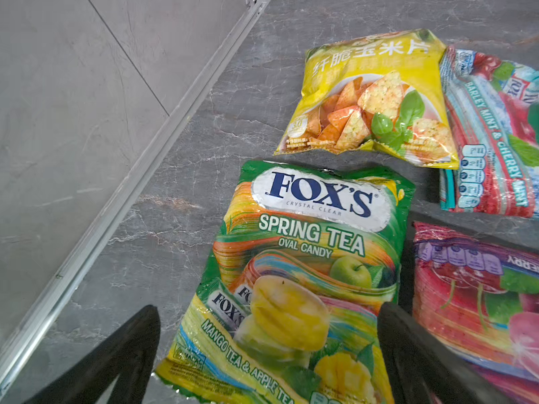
Prompt: How far would the fingers have to move in a straight line to touch the yellow packet at pixel (371, 104)?
A. 152 mm B. 80 mm
Response: A. 152 mm

